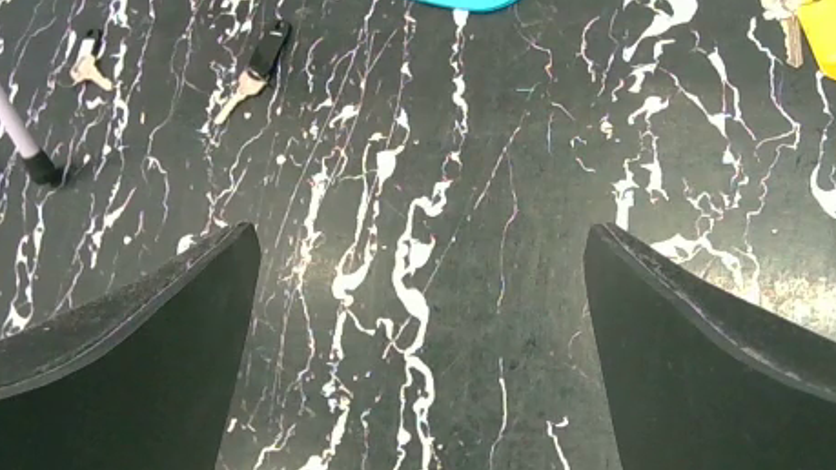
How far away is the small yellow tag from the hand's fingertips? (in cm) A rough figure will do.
29cm
